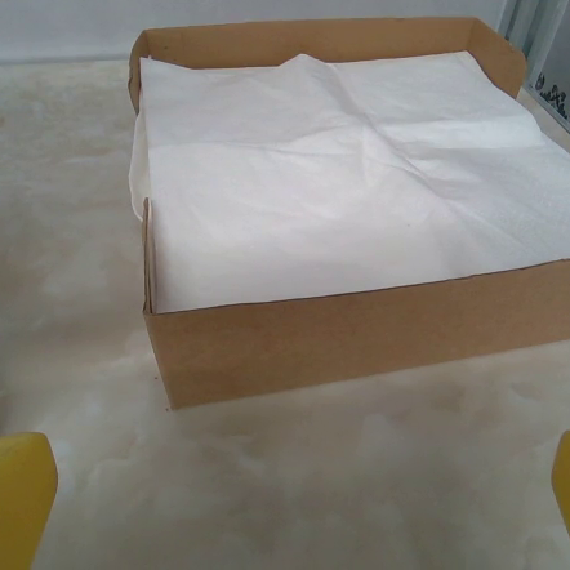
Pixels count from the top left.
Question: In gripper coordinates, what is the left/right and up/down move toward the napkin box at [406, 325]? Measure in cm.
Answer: right: 3.6 / down: 2.4

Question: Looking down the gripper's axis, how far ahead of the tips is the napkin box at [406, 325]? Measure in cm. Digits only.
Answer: 8.3

